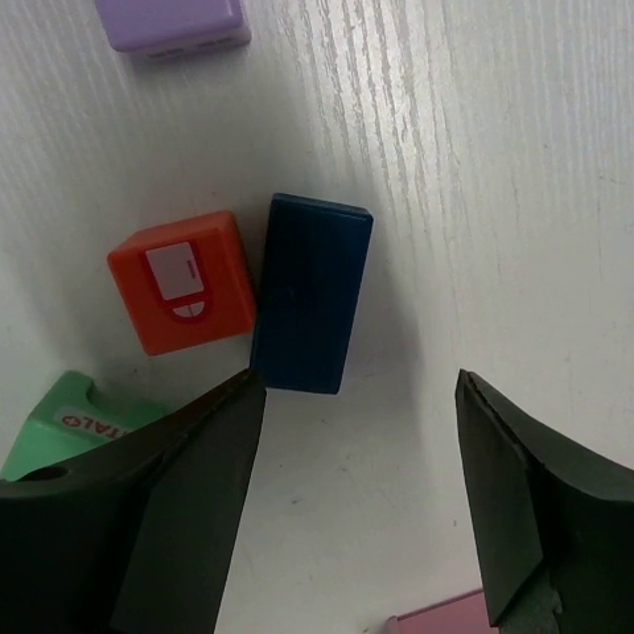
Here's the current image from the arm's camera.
Which would be the incorrect pick if the instruction was 'take the one on the left in this view', the blue block at (308, 293) or the red block at (182, 281)? Answer in JSON.
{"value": "the blue block"}
Quick one, camera's view: which side of the red block at (182, 281) is farther from the gripper, left or right? Answer in JSON.
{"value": "left"}
